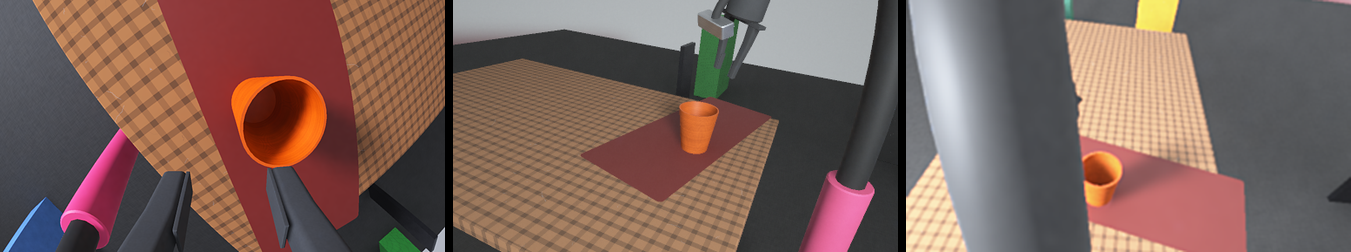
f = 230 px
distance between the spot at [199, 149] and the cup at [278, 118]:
11.4 cm
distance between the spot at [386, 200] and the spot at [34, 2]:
194.3 cm
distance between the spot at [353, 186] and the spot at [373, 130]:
11.7 cm
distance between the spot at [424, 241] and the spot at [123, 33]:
180.8 cm
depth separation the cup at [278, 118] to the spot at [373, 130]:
6.9 cm
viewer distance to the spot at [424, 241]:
94.3 cm
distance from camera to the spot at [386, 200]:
130.8 cm
